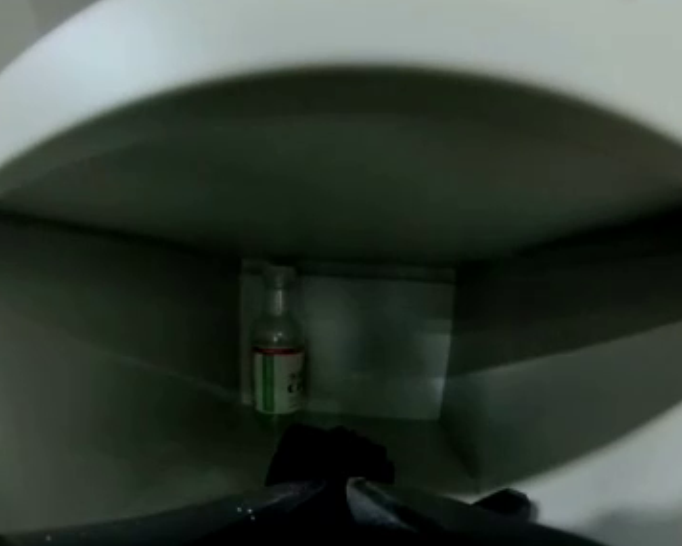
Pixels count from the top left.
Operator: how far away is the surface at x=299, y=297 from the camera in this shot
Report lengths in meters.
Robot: Looks like 0.370 m.
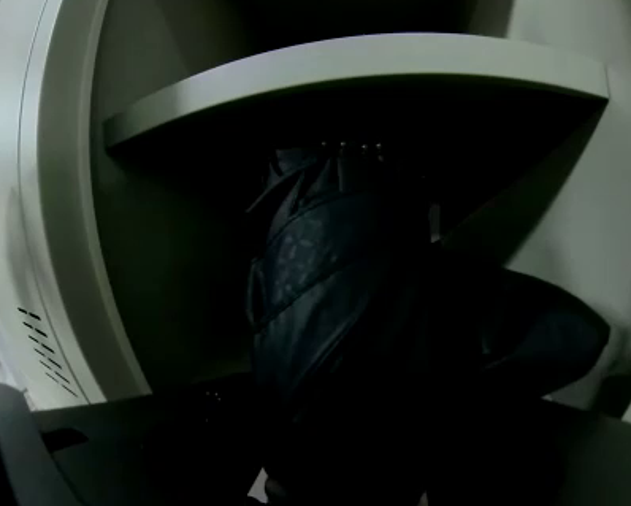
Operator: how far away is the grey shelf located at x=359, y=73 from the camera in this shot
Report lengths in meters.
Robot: Looks like 0.087 m.
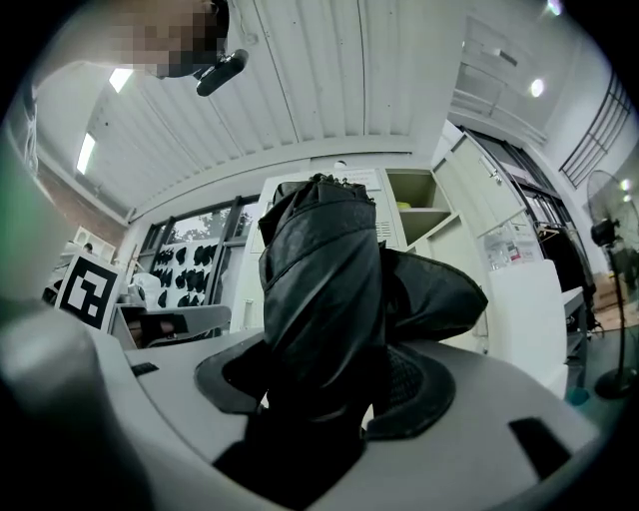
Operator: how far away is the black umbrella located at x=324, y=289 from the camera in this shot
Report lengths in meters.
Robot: Looks like 0.074 m.
